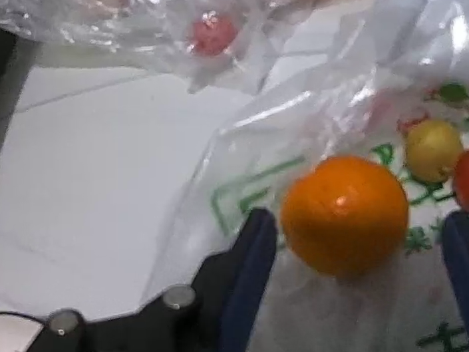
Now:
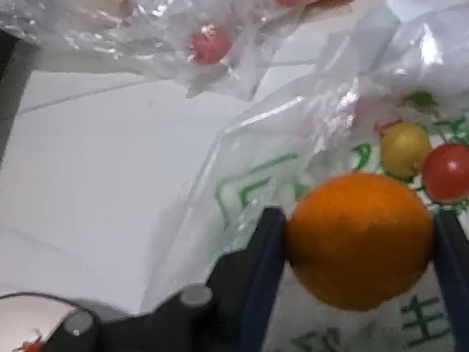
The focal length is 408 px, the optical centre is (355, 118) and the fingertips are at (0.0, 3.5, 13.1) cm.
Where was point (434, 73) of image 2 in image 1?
[467, 61]
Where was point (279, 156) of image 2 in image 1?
[284, 160]
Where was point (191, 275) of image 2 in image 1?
[178, 280]
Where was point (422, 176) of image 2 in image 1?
[452, 180]
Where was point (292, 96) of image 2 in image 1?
[299, 91]
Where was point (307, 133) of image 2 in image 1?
[316, 133]
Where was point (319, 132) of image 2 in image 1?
[329, 133]
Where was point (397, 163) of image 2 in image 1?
[424, 166]
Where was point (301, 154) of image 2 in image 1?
[308, 157]
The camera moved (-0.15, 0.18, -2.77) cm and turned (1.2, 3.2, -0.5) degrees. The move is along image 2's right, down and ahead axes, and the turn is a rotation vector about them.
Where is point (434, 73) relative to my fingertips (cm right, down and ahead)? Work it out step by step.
Match in image 1: (467, 61)
Lens distortion: small
With the camera's turn undone = (467, 61) rotated by (-1.2, -3.2, 0.5) degrees = (443, 71)
Shift in x = 443 − 434 = 9 px, too small to triangulate
Depth ≈ 17.3 cm
Right of the camera = (x − centre x) × depth ÷ focal length = (434 − 355) × 17.3 ÷ 408 = 3.3 cm
Down from the camera = (y − centre y) × depth ÷ focal length = (73 − 118) × 17.3 ÷ 408 = -1.9 cm
From the fingertips = (right, down, depth) − fingertips = (3.3, -1.9, 17.3) − (0.0, 3.5, 13.1) = (3.3, -5.4, 4.2) cm
Between the fingers? no
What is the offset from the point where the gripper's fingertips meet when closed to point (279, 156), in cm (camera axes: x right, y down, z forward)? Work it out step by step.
Match in image 1: (284, 160)
Lens distortion: small
With the camera's turn undone = (284, 160) rotated by (-1.2, -3.2, 0.5) degrees = (260, 168)
Shift in x = 260 − 279 = -19 px
Pixels from centre = 260 − 355 = -95 px
Depth = (focal length × move right − pixels from centre × move ahead) ÷ shift = (408 × (-0.15) − (-95) × (-2.77)) ÷ (-19) = (-61.2 − 263.15) ÷ (-19) = -324.35 ÷ (-19) = 17.1 cm
Right of the camera = (x − centre x) × depth ÷ focal length = (279 − 355) × 17.1 ÷ 408 = -3.2 cm
Down from the camera = (y − centre y) × depth ÷ focal length = (156 − 118) × 17.1 ÷ 408 = 1.6 cm
From the fingertips = (right, down, depth) − fingertips = (-3.2, 1.6, 17.1) − (0.0, 3.5, 13.1) = (-3.2, -1.9, 4.0) cm
Between the fingers? no
